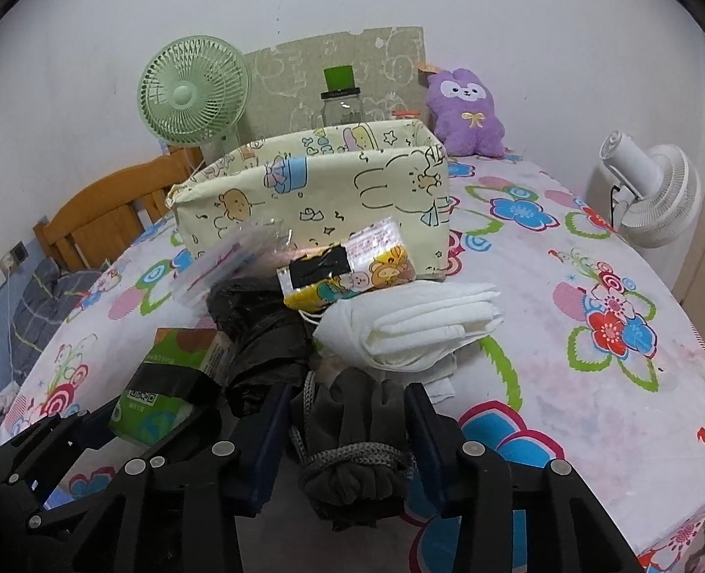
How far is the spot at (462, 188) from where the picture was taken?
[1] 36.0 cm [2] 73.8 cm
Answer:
1
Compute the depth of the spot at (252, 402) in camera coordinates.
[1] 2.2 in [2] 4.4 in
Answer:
2
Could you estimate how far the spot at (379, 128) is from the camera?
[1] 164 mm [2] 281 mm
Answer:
2
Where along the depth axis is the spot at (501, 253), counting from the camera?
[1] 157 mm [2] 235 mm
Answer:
2
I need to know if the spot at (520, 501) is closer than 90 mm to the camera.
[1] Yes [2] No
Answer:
1
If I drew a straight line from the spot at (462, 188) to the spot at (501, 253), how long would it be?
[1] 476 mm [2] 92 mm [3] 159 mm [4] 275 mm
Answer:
3
